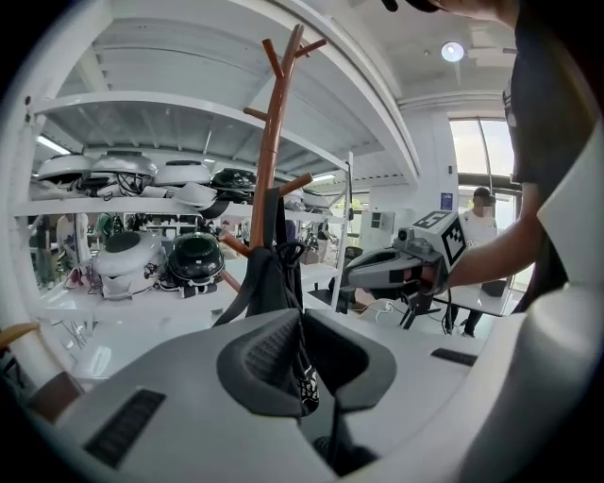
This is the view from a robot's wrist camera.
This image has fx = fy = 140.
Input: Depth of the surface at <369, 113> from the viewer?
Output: That's 118.6 cm.
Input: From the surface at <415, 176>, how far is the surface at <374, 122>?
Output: The distance is about 237.9 cm.
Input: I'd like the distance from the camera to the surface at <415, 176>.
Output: I'd estimate 276.0 cm.
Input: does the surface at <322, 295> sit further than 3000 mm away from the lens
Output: No.
